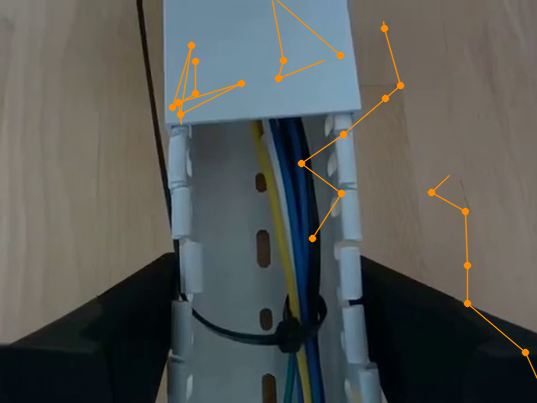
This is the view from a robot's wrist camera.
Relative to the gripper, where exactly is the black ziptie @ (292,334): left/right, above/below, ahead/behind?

Measured from the fingertips in the gripper frame, the black ziptie @ (292,334) lies 7 millimetres right, 18 millimetres down and 8 millimetres back.

